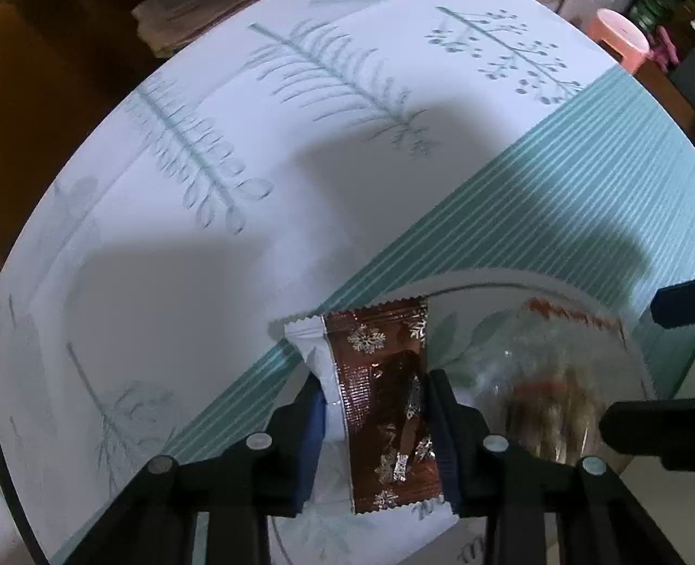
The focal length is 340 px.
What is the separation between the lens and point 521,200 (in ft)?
0.442

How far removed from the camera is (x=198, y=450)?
128 millimetres

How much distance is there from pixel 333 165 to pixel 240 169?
0.045 metres

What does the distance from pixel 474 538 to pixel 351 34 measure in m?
0.274

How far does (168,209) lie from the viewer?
0.150 meters

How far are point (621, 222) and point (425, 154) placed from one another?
109 mm

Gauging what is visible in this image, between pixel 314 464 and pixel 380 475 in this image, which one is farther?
pixel 380 475

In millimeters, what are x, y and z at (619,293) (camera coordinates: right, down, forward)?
(130, 4, 123)

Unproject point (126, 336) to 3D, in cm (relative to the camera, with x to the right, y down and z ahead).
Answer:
(-11.1, 2.6, 14.0)

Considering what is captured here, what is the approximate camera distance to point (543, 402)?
0.097 m

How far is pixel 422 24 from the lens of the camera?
6.33 inches

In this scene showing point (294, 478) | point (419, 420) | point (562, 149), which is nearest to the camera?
point (294, 478)

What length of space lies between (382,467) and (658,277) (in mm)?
169

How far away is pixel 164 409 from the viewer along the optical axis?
0.132 meters

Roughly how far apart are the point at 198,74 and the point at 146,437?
20.8 centimetres

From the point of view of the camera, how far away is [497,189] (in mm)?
137

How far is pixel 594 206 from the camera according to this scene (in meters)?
0.131

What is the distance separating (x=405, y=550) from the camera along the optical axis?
0.112 meters

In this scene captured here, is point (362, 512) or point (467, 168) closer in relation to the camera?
point (362, 512)

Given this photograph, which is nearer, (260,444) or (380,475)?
(260,444)

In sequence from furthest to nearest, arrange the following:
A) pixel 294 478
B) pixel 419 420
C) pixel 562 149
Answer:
pixel 562 149 → pixel 419 420 → pixel 294 478

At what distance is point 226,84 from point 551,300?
0.204 metres

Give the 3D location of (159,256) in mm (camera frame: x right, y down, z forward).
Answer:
(-92, -14, 146)
